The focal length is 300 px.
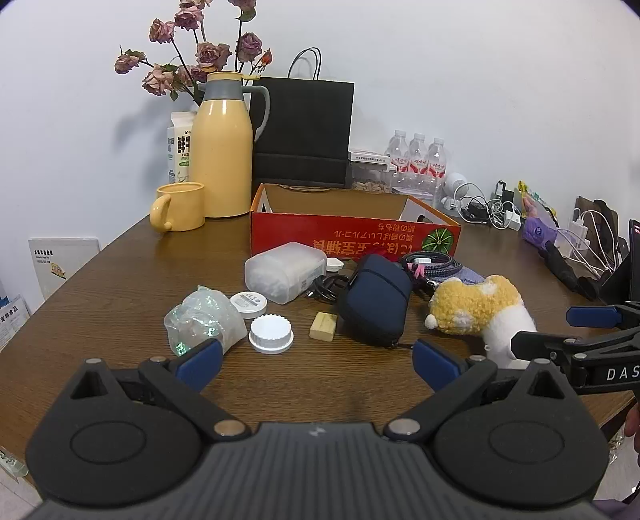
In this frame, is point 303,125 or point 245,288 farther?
point 303,125

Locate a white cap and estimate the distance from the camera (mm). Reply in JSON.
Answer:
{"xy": [270, 334], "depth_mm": 256}

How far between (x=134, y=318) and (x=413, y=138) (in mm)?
835

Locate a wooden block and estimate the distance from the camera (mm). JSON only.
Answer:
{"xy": [323, 326], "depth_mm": 280}

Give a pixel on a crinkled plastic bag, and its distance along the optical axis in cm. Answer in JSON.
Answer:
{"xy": [204, 315], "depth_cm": 21.9}

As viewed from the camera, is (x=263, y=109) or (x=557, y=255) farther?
(x=263, y=109)

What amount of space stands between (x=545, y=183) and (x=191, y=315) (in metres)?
1.250

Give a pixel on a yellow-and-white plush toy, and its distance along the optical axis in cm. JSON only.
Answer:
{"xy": [479, 307], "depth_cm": 26.7}

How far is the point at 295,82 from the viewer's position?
2.088 ft

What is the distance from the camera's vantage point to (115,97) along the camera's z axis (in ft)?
2.172

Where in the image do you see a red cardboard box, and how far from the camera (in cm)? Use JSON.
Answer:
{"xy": [351, 236], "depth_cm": 42.9}

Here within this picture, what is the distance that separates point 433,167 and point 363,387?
2.500 ft

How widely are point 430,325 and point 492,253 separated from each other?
0.395 metres

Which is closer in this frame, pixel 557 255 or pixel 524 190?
pixel 557 255

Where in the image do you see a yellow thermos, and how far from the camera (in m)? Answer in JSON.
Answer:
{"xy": [221, 148], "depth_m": 0.543}

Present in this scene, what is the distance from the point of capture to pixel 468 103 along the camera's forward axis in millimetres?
766

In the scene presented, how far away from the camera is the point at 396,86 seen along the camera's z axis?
0.741 metres

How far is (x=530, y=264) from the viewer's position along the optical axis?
0.535m

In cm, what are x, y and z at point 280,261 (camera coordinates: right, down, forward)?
(-4.2, -0.6, 33.3)

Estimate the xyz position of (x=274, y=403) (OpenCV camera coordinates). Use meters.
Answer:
(-0.033, 0.102, 0.206)

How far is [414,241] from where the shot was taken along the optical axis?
0.445m

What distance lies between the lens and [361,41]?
67.4 centimetres

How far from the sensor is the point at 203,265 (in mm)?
403
